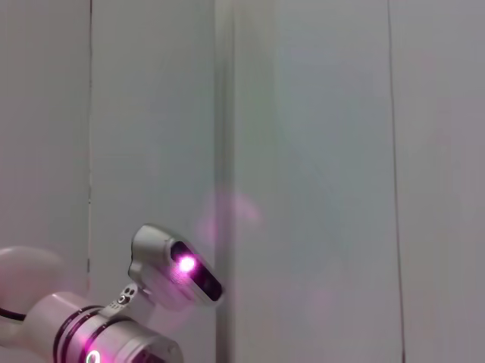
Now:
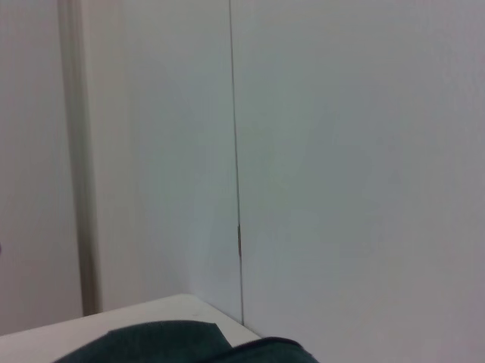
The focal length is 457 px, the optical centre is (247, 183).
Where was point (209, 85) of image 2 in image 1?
[368, 197]
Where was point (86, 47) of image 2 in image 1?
[239, 156]
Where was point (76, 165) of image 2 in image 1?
[221, 265]
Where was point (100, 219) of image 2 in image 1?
[241, 321]
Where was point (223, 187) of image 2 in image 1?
[385, 308]
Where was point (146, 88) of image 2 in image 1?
[297, 196]
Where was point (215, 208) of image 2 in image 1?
[374, 330]
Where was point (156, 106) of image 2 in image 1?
[307, 214]
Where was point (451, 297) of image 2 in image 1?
out of view
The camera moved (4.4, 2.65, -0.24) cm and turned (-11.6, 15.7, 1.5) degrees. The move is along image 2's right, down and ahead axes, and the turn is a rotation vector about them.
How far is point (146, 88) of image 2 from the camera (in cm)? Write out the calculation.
Match in image 1: (297, 196)
Lens distortion: small
Corrected for the turn = (297, 196) rotated by (11.6, -15.7, -1.5) degrees = (169, 102)
Disparity in x = 169 - 146 = 23 px
Pixels from centre = 169 - 247 = -78 px
Depth = (focal length * move right - pixels from centre * move ahead) / disparity = (457 * 4.4 - (-78) * (-0.24)) / 23 = (2010.8 - 18.72) / 23 = 1992.08 / 23 = 86.6 cm
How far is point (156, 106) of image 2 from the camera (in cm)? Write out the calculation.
Match in image 1: (307, 214)
Lens distortion: small
Corrected for the turn = (307, 214) rotated by (11.6, -15.7, -1.5) degrees = (180, 121)
Disparity in x = 180 - 156 = 24 px
Pixels from centre = 180 - 247 = -67 px
Depth = (focal length * move right - pixels from centre * move ahead) / disparity = (457 * 4.4 - (-67) * (-0.24)) / 24 = (2010.8 - 16.08) / 24 = 1994.72 / 24 = 83.1 cm
